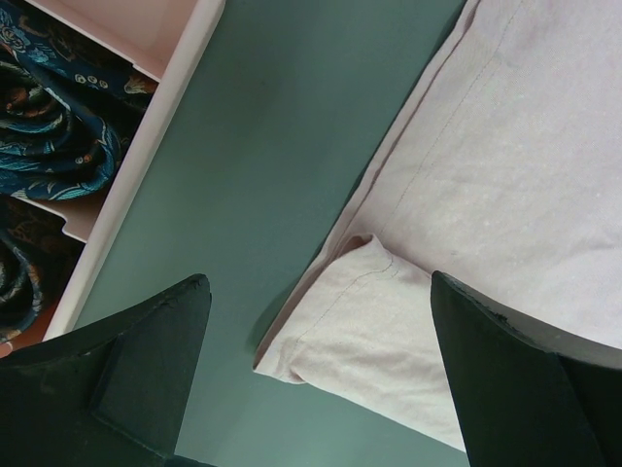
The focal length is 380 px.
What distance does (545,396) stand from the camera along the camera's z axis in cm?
7.2

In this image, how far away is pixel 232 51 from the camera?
0.602 feet

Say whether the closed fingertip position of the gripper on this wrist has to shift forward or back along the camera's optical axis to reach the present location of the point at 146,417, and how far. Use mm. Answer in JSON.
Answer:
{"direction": "back", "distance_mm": 53}

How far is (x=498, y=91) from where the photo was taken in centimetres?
20.9

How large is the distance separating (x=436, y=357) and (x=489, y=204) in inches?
4.51

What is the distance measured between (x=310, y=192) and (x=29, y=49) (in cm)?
13.6

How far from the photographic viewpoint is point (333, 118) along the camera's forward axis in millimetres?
202

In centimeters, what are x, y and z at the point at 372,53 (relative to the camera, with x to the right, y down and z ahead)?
(2.9, -9.2, 19.4)

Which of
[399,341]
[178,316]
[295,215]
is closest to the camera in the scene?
[178,316]

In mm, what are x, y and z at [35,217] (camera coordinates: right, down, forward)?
(-104, -6, 139)

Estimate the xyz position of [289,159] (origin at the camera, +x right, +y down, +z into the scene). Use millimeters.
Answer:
(-15, -41, 206)

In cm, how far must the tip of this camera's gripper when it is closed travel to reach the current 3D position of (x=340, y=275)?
7.9

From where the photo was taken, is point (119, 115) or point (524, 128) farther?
point (524, 128)

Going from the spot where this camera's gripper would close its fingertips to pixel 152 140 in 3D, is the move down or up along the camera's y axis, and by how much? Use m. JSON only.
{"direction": "up", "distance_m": 0.048}

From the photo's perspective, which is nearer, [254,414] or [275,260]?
[275,260]

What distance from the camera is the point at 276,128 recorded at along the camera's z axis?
0.655 ft

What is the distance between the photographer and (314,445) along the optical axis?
28.3cm

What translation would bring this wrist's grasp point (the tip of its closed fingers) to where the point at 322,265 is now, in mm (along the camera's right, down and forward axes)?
(3, 0, 81)

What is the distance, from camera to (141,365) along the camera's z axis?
9.3 centimetres

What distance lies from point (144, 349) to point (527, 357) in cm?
8.9

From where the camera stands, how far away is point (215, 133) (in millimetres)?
196

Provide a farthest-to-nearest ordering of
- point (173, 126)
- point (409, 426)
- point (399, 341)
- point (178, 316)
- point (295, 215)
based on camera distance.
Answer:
point (409, 426)
point (399, 341)
point (295, 215)
point (173, 126)
point (178, 316)

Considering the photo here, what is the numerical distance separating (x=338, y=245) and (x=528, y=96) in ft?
0.449

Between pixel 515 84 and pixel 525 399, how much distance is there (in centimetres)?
18.8

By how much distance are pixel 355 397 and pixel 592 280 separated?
0.611ft

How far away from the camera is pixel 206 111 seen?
0.191 m

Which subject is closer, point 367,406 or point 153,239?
point 153,239
